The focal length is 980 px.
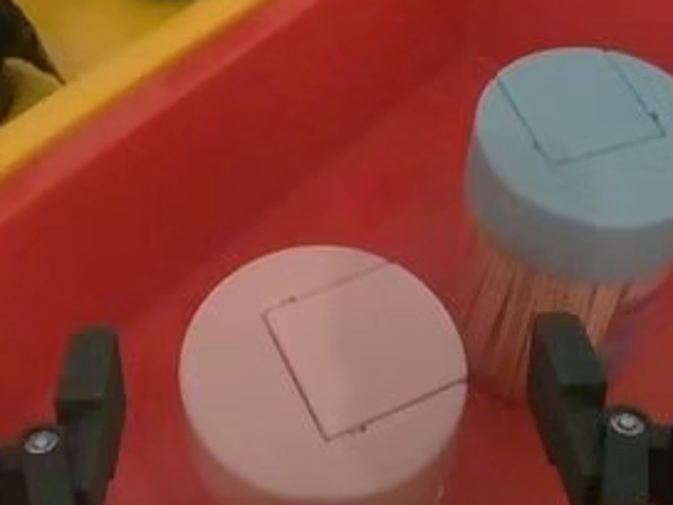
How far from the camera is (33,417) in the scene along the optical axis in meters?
0.248

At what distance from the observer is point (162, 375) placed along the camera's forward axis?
25.5 centimetres

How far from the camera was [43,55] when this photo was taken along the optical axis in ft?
0.983

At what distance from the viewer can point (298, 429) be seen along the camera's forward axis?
0.536ft

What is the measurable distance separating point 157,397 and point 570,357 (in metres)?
0.122

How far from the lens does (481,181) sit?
19.9 centimetres

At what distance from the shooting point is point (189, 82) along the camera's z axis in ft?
0.750

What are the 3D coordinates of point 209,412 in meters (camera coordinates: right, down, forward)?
(-0.021, 0.026, 0.165)

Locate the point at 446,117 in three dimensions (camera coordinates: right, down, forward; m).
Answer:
(0.034, -0.043, 0.304)

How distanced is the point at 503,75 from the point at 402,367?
72 mm

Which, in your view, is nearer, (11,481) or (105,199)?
(11,481)

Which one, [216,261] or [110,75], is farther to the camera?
[216,261]

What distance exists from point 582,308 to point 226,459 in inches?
3.40

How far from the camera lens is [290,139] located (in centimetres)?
27.1

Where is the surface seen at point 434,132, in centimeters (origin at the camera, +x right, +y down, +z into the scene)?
(3.0, -3.8, 30.1)

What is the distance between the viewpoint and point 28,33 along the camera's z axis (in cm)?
28.7

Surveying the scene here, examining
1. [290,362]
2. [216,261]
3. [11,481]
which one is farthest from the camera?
[216,261]

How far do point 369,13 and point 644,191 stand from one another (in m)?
0.108

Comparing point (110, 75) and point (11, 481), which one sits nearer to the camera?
point (11, 481)

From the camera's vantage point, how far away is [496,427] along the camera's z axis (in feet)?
0.812

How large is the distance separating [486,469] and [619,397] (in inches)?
1.55

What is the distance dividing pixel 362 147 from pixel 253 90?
5.9cm

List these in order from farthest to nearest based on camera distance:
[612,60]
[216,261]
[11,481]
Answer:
[216,261], [612,60], [11,481]
